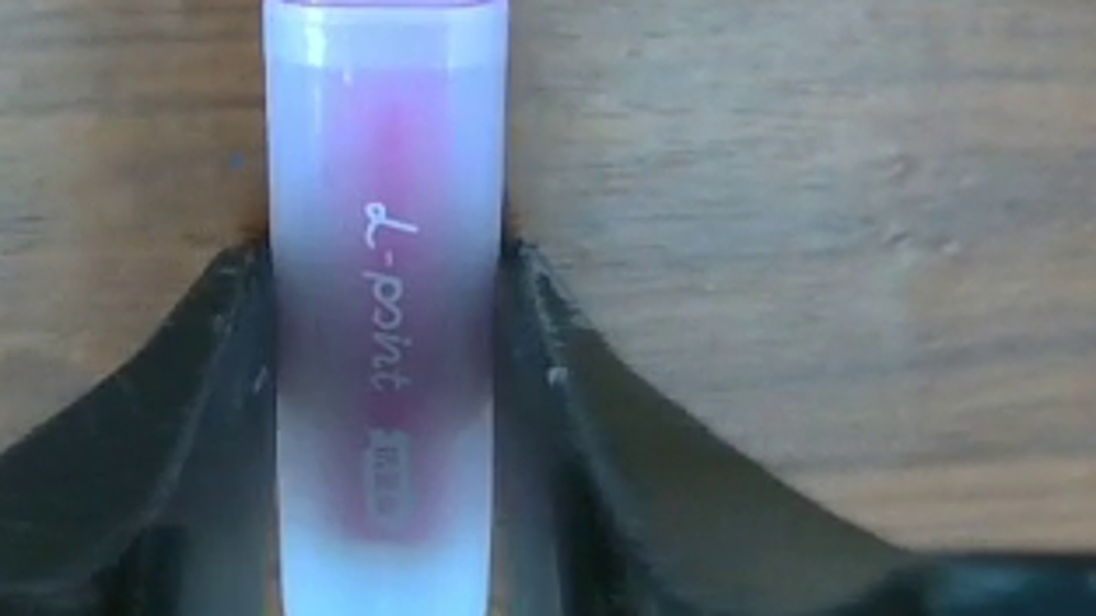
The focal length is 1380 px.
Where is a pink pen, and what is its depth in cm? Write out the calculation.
Pixel: (383, 8)
Edges: (271, 196), (502, 196)
Apparent size = 502 - 271 = 231 px
True size ~ 2.3 cm
Distance from the camera = focal length * true size / apparent size = 1380 * 2.3 / 231 = 13.7 cm
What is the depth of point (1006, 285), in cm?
15.9
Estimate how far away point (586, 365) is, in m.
0.11
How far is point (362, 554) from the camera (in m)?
0.15
